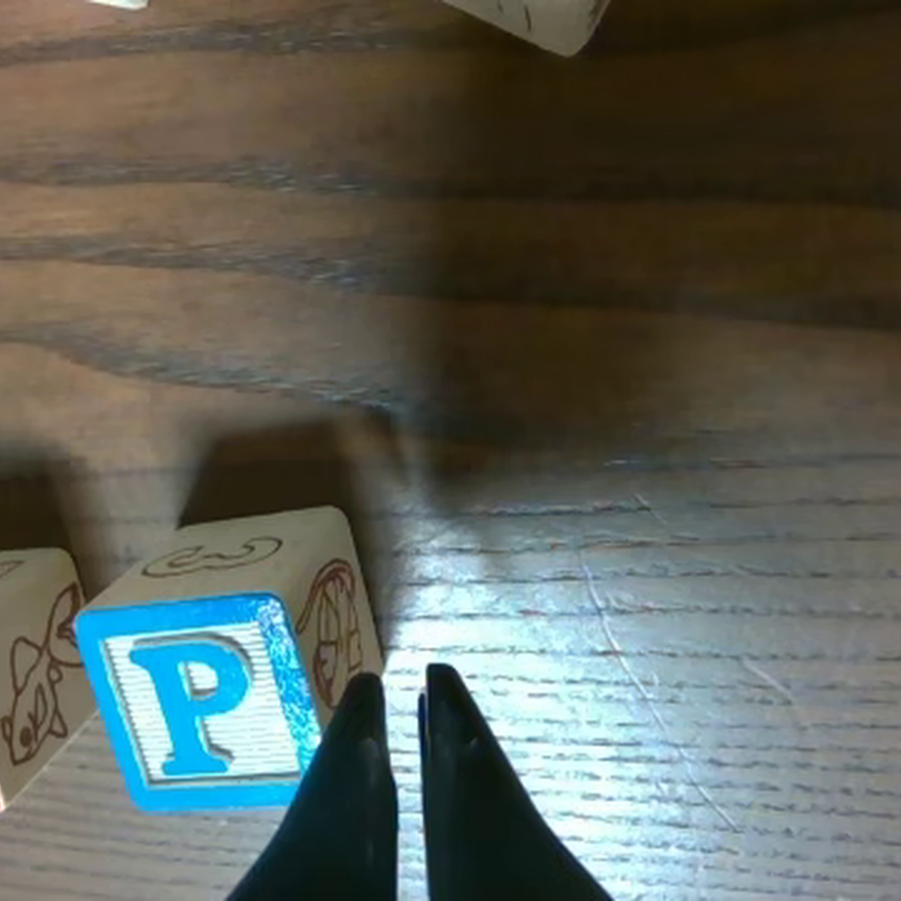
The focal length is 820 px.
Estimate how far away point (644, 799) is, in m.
0.127
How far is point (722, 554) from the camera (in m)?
0.114
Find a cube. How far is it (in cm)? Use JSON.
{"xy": [226, 636], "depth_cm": 10.0}
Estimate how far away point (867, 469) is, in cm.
10.7
